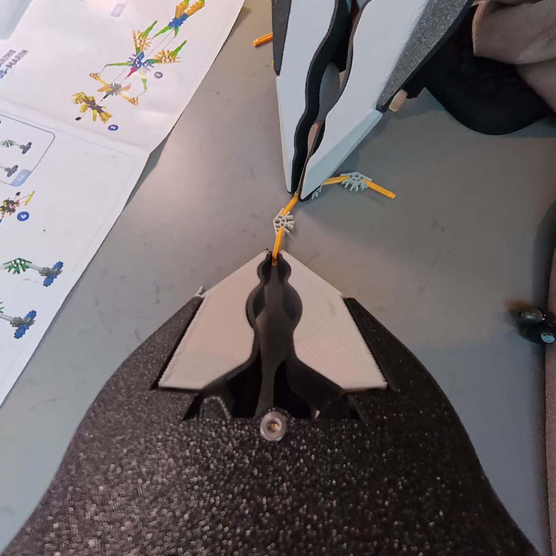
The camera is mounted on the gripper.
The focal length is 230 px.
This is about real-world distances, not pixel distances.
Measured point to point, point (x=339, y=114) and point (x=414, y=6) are four centimetres apart.
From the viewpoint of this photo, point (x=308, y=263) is sixteen centimetres away.
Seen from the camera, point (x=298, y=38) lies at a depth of twelve centimetres.
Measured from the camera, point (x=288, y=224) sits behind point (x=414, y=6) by seven centimetres.
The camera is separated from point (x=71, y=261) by fifteen centimetres.
